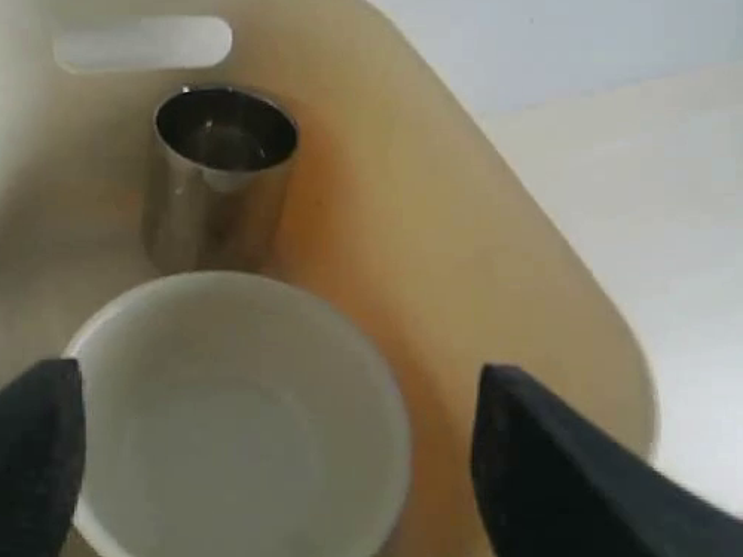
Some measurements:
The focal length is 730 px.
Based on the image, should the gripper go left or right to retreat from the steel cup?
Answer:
Right.
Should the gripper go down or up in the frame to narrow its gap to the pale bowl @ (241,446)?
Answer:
Down.
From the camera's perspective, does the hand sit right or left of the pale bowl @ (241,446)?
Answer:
Right.
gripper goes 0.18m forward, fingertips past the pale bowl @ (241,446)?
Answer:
Yes.
